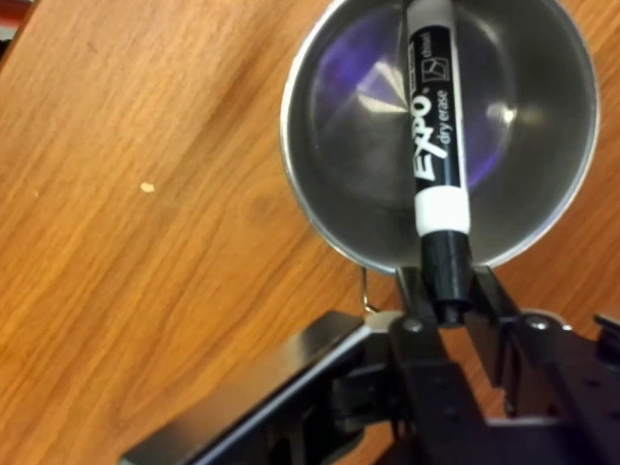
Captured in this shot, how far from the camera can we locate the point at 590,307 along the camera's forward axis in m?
0.239

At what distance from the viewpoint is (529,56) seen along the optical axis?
190 mm

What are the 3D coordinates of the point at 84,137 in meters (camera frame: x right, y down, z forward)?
(-0.095, -0.040, 0.235)

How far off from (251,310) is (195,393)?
0.055 m

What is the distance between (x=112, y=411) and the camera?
0.275m

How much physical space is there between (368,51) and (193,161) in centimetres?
8.9

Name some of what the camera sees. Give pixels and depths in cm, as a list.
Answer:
- marker (435, 127): 17.2 cm

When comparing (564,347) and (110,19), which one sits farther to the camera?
(110,19)

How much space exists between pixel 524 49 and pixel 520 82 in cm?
1.3

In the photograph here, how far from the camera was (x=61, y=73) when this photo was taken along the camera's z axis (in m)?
0.228

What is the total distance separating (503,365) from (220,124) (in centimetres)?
15.5

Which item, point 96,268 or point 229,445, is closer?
point 229,445

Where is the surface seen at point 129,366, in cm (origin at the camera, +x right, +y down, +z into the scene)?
(-8.8, 6.6, 26.7)

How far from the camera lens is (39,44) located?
0.740 feet

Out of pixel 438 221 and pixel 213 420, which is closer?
pixel 213 420

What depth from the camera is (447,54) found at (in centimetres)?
17.7

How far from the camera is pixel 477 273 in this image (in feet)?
0.520

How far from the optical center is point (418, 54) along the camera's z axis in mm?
180
